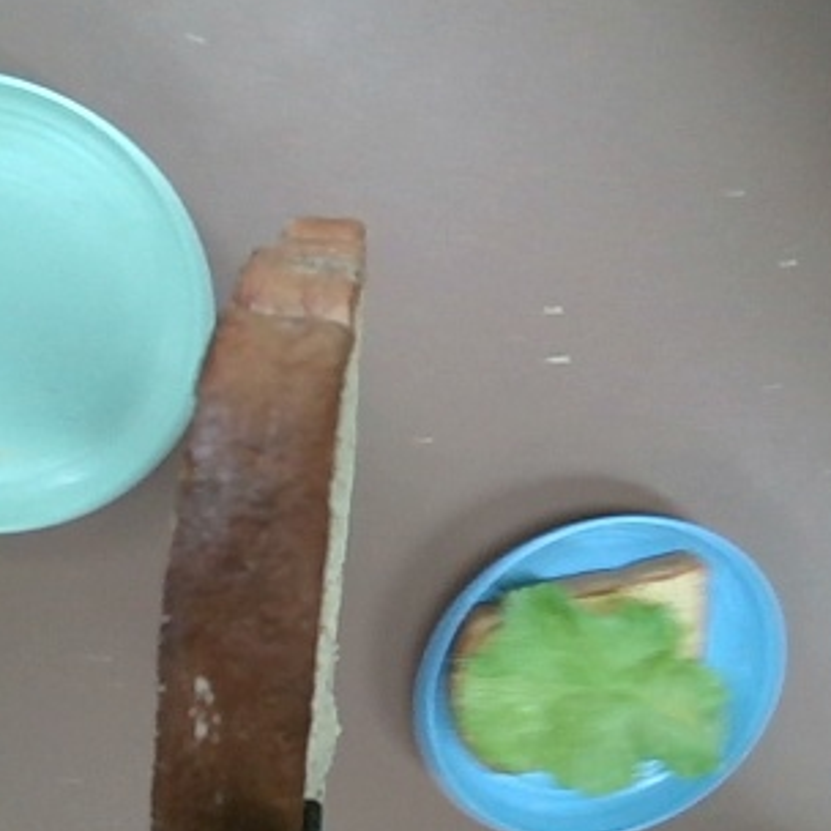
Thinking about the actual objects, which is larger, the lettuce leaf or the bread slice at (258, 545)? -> The lettuce leaf
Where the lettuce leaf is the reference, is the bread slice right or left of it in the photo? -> Left
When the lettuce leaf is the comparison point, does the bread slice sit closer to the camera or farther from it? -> Closer
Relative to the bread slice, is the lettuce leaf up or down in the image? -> Down
